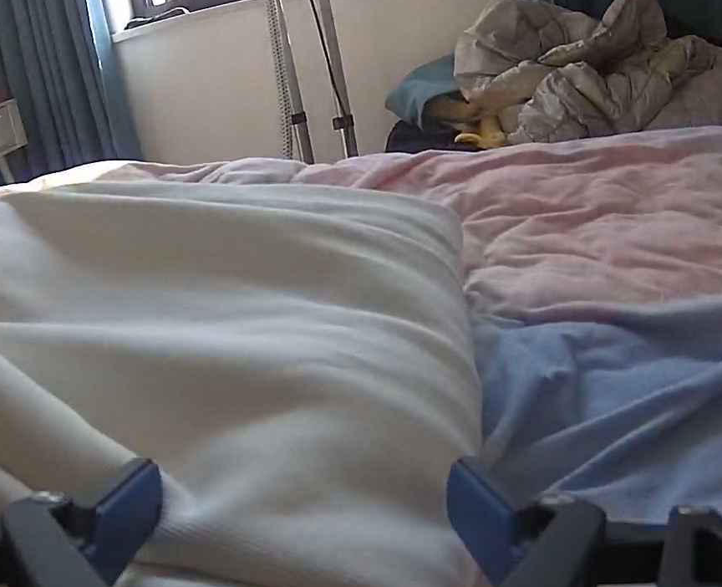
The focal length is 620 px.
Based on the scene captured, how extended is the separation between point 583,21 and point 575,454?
131.1 cm

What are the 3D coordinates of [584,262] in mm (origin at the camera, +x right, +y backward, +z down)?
(140, -373, -20)

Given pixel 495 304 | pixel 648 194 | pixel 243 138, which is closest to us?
pixel 495 304

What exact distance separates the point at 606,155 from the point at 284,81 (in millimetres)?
1034

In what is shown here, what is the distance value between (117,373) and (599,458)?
168 mm

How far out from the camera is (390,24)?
161.0 centimetres

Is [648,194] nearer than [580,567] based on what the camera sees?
No

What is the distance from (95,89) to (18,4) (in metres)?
0.399

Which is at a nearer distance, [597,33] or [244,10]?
[597,33]

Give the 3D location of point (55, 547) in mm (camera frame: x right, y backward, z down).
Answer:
(-41, -72, 34)

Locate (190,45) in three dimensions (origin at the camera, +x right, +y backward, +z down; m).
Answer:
(-0.483, -1.680, -0.731)

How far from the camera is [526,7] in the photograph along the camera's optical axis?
129.1 cm

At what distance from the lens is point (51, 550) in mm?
71

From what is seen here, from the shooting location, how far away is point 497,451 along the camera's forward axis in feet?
0.739

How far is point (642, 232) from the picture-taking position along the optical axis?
39.7 centimetres

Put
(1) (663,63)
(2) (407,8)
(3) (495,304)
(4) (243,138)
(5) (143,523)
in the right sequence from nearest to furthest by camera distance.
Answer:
(5) (143,523) < (3) (495,304) < (1) (663,63) < (2) (407,8) < (4) (243,138)

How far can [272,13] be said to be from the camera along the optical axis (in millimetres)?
1287

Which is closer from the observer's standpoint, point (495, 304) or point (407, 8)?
point (495, 304)

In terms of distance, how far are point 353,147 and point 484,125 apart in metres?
0.305

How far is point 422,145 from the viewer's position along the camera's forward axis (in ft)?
4.333

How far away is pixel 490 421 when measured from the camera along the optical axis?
0.787 ft

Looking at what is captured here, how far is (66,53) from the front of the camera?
1621 millimetres

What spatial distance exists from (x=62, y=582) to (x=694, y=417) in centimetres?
23.4
